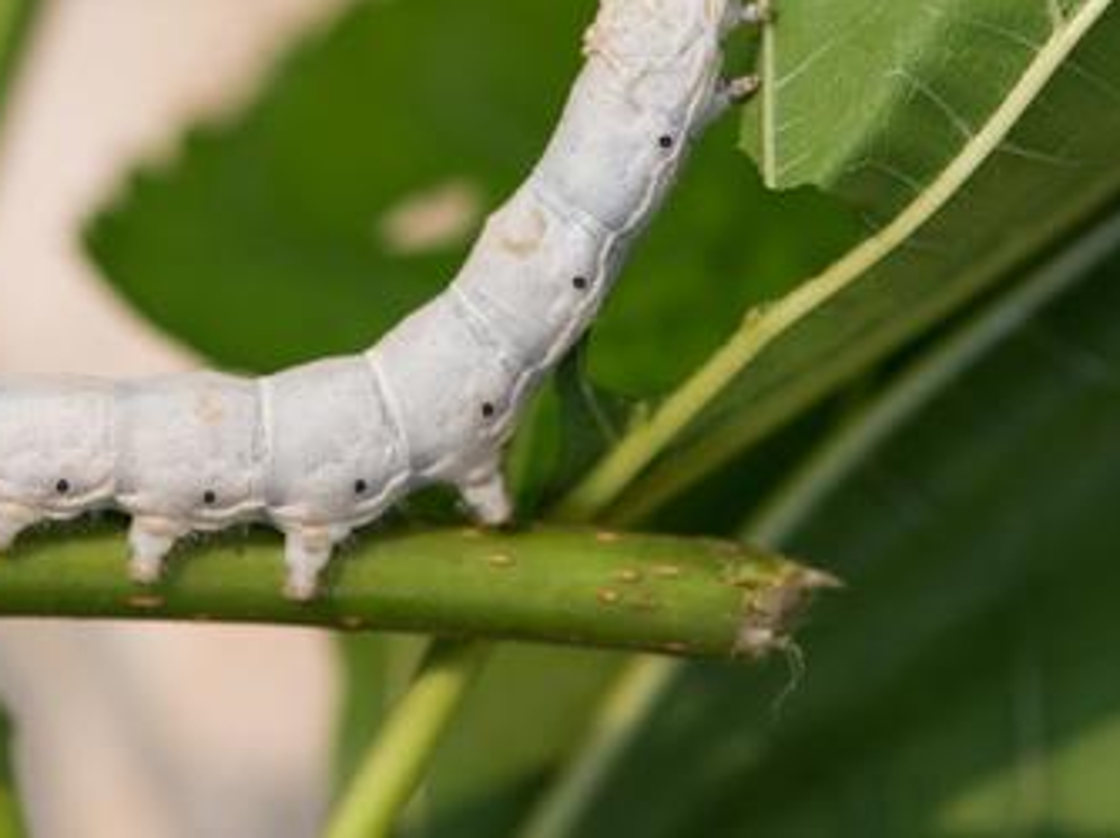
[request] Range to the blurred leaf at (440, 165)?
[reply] Along the camera's viewing axis, the blurred leaf at (440, 165) is 8.9 inches out.
